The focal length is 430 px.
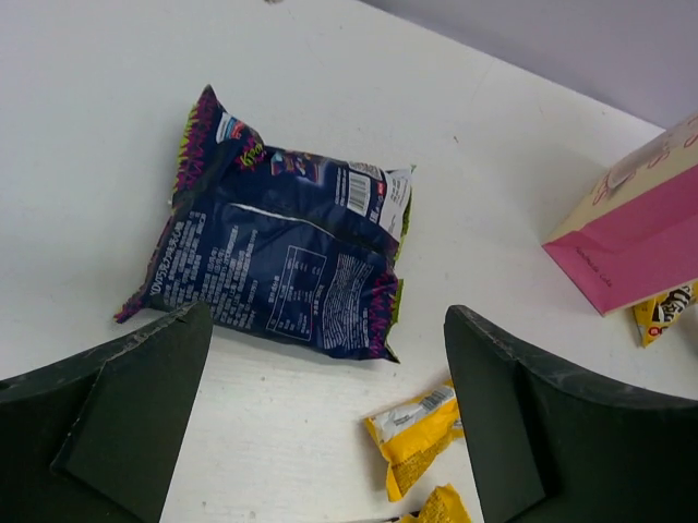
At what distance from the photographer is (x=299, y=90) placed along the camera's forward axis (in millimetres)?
449

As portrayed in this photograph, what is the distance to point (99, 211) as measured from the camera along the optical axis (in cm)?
33.4

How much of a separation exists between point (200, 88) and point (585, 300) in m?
0.472

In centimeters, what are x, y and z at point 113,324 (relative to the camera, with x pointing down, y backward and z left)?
(4.3, -30.9, 16.5)

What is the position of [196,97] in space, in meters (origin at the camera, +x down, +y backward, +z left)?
(-0.159, -0.403, 0.136)

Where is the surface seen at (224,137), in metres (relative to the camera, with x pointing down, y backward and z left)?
(-0.093, -0.311, 0.085)

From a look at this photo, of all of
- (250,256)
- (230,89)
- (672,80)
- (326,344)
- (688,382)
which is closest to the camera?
(250,256)

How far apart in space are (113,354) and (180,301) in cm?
20.1

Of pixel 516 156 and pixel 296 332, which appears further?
pixel 516 156

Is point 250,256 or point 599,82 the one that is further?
point 599,82

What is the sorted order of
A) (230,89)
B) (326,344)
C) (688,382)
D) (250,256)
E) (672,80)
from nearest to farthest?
(250,256) < (326,344) < (230,89) < (688,382) < (672,80)

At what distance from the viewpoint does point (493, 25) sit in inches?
22.30

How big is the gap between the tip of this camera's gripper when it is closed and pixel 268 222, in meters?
0.165

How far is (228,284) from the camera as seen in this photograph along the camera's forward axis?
291mm

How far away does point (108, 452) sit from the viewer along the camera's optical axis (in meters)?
0.088

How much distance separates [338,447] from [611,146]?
0.580m

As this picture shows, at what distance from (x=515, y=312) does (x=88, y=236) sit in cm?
40.0

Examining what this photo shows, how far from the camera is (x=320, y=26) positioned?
1.619ft

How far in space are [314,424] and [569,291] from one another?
33.2cm

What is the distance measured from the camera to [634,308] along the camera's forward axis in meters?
0.501

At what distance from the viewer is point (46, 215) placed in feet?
1.049

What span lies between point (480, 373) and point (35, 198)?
349 mm

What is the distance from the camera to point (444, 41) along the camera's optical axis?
0.566 m

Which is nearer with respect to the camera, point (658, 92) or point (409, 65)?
point (409, 65)

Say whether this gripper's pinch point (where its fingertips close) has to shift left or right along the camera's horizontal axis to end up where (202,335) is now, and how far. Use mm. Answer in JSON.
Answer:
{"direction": "left", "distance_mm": 42}

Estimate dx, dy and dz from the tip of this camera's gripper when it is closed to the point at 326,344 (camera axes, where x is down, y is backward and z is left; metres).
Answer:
(0.044, -0.180, 0.005)

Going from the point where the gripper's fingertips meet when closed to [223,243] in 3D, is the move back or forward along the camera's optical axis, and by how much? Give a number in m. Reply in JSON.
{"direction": "forward", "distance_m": 0.139}
